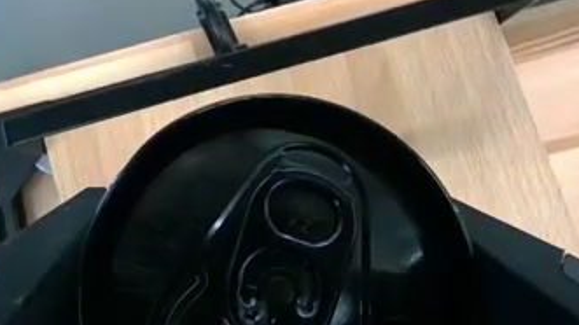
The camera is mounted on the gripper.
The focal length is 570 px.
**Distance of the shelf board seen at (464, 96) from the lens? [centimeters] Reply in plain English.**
The shelf board seen at (464, 96) sits 24 centimeters from the camera.

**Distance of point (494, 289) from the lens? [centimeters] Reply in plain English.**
Point (494, 289) sits 8 centimeters from the camera.

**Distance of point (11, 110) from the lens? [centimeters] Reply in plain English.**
Point (11, 110) sits 35 centimeters from the camera.

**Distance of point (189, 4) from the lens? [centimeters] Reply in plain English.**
Point (189, 4) sits 127 centimeters from the camera.

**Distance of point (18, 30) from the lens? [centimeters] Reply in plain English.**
Point (18, 30) sits 124 centimeters from the camera.

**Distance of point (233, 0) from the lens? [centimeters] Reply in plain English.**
Point (233, 0) sits 126 centimeters from the camera.

